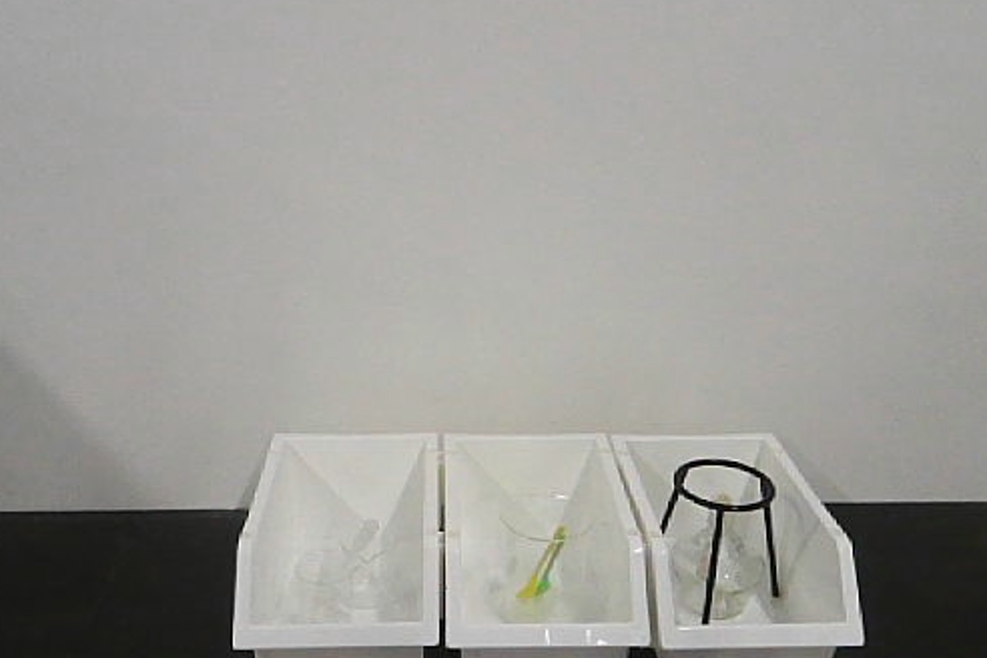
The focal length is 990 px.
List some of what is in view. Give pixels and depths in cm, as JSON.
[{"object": "glassware in left bin", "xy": [327, 584], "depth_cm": 87.8}, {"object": "glass beaker in middle bin", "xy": [536, 538], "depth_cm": 93.8}, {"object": "yellow green dropper", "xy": [538, 586], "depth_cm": 85.6}, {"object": "black wire tripod stand", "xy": [681, 494], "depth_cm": 92.5}, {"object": "glass flask in right bin", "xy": [735, 558], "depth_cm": 84.8}]
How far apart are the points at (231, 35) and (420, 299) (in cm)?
28.1
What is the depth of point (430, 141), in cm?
87.5
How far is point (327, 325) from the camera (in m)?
0.940
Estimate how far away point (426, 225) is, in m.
0.906
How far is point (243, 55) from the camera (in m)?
0.842
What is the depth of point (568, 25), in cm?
83.7
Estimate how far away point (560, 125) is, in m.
0.872
